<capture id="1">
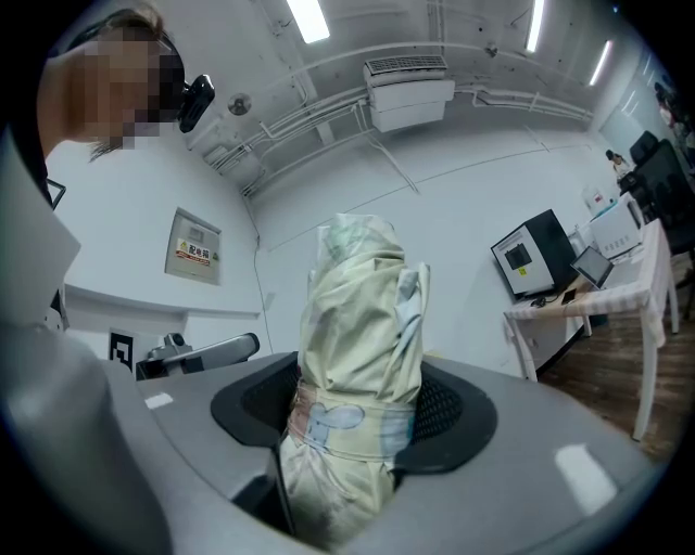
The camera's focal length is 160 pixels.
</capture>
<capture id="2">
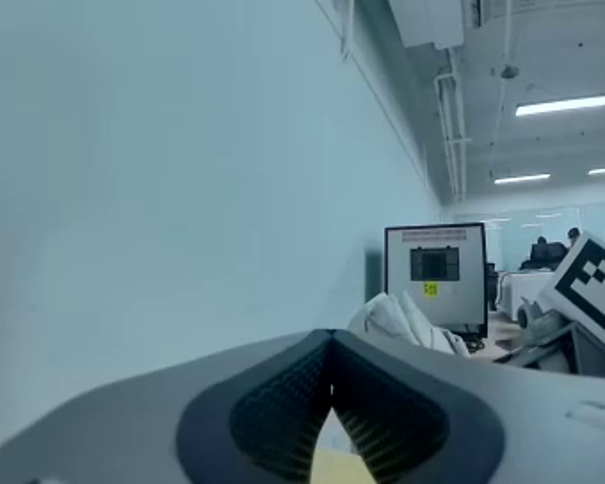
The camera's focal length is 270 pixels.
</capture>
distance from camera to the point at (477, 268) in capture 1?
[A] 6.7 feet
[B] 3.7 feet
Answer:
B
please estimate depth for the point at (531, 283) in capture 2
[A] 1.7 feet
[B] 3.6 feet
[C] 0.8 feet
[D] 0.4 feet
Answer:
B
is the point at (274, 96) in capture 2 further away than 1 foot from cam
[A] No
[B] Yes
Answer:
B
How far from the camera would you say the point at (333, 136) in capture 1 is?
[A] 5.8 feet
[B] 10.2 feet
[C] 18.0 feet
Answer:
A
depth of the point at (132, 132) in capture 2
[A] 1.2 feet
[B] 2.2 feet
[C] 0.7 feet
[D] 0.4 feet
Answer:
A
